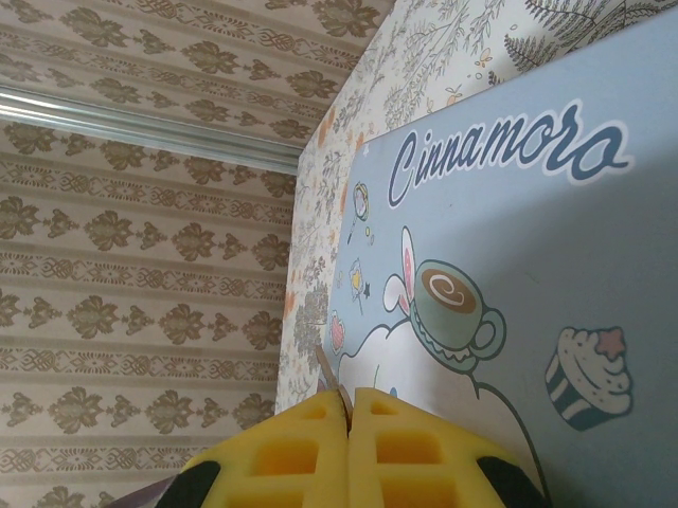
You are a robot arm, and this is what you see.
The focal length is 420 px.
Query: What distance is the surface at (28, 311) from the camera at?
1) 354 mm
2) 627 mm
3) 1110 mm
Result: 2) 627 mm
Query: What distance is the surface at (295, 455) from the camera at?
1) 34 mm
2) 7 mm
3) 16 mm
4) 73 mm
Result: 4) 73 mm
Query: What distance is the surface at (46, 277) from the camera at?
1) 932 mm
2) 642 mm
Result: 2) 642 mm
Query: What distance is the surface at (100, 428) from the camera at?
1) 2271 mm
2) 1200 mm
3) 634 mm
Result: 3) 634 mm
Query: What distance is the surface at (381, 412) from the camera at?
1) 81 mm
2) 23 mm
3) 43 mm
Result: 1) 81 mm
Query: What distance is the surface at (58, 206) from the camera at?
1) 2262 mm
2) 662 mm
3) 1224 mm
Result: 2) 662 mm
